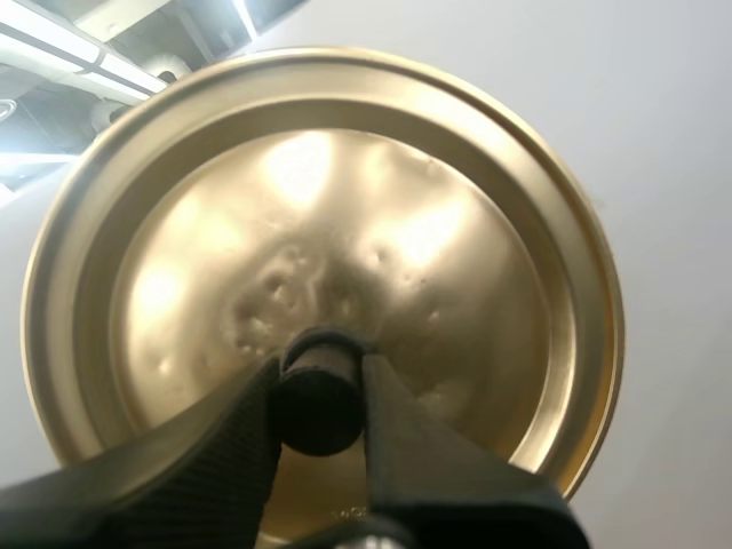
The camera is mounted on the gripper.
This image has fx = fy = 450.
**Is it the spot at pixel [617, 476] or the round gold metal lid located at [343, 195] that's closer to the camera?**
the round gold metal lid located at [343, 195]

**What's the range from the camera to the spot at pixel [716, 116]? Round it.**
41 centimeters

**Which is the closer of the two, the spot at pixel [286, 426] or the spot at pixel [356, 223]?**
the spot at pixel [286, 426]

